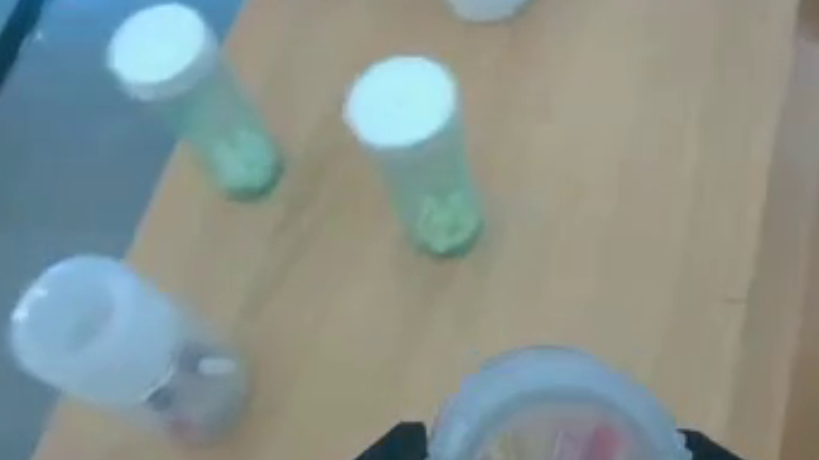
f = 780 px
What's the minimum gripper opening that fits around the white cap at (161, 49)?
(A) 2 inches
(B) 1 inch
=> B
